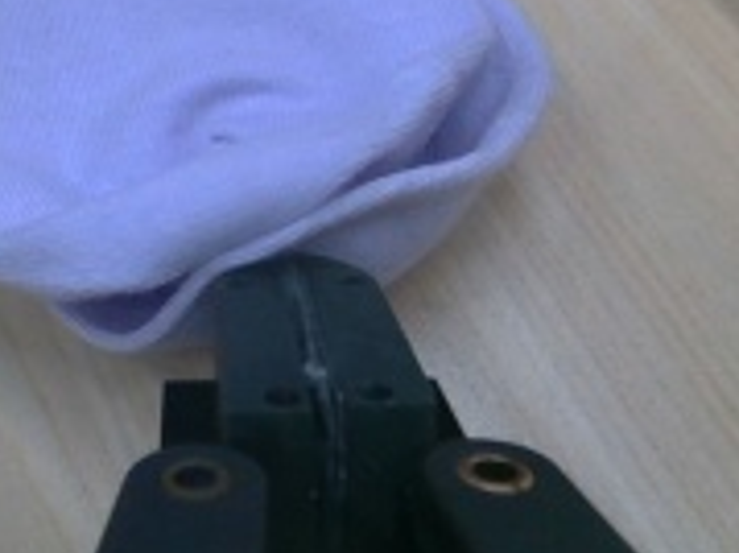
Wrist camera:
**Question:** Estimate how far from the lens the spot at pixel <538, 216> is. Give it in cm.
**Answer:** Maybe 13.0cm.

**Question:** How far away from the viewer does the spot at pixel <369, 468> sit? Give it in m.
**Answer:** Roughly 0.073m.

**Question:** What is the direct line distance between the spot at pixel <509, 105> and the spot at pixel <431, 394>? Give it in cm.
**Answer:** My estimate is 4.7cm.

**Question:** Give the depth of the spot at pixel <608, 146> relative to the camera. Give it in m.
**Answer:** I'd say 0.136m.

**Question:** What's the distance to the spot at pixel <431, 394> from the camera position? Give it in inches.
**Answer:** That's 2.9in.

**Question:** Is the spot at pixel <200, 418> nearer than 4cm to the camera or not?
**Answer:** No

